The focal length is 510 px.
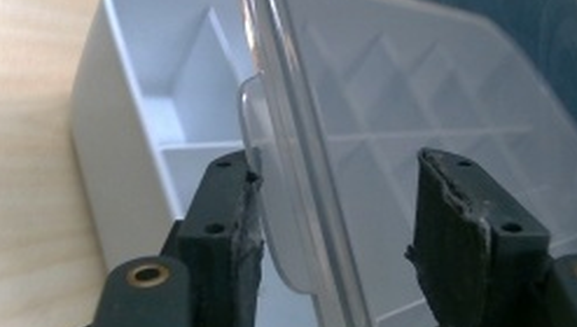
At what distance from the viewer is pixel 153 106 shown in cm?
25.8

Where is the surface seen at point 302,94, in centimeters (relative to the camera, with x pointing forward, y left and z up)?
(9.3, -0.3, 1.3)

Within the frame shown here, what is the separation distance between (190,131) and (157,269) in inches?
7.52

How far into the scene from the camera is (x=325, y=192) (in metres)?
0.090

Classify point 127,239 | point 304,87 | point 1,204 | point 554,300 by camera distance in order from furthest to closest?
1. point 1,204
2. point 127,239
3. point 304,87
4. point 554,300

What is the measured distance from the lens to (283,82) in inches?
3.68

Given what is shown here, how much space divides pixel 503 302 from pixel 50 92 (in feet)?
0.729

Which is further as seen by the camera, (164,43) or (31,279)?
(164,43)

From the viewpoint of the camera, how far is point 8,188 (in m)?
0.203

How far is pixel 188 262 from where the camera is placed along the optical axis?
75 millimetres

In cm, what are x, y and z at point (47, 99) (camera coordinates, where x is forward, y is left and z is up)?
(23.4, 11.0, 2.9)

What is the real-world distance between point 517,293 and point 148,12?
0.196 m

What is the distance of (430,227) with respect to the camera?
93 millimetres

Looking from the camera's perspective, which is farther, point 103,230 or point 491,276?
point 103,230

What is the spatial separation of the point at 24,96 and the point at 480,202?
0.212 m

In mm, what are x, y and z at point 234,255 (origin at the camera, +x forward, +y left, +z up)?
(76, 8, -14)

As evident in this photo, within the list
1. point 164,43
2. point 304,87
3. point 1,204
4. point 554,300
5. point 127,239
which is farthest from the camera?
point 164,43

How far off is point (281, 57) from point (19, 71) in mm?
187

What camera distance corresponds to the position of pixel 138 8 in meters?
0.218

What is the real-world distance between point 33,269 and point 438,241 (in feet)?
0.526

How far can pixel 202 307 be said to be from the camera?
0.075 m

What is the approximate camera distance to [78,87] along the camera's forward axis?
21.2cm
